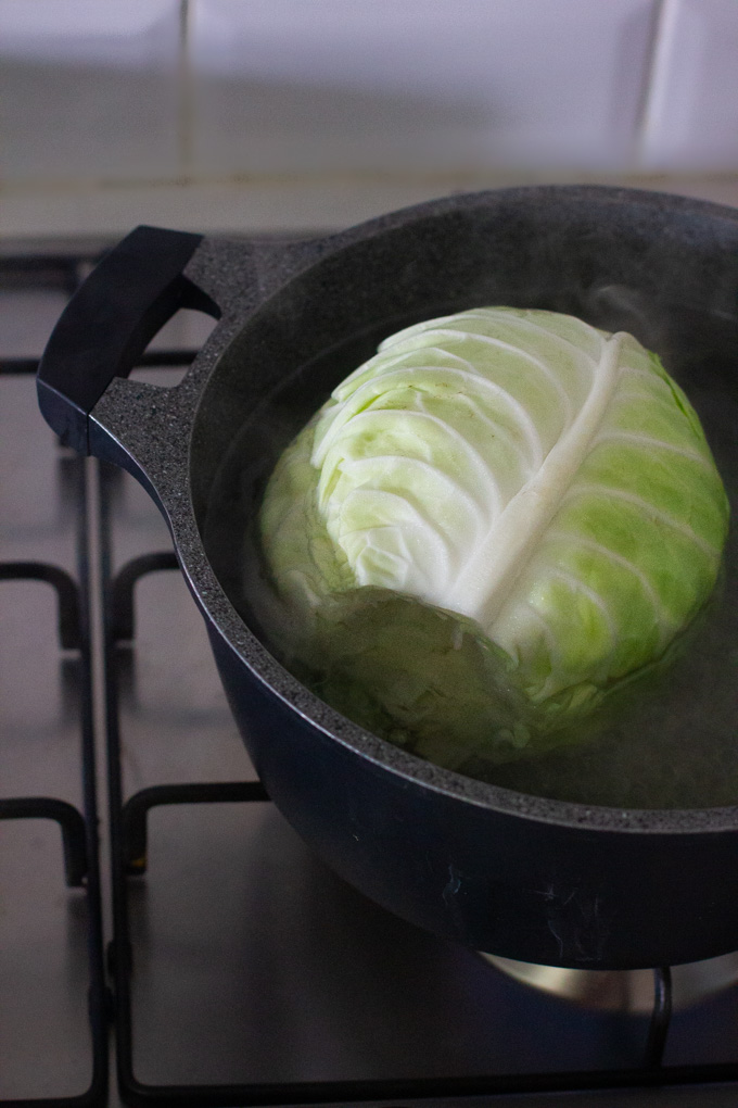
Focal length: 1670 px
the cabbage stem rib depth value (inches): 21.9
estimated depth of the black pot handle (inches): 23.1
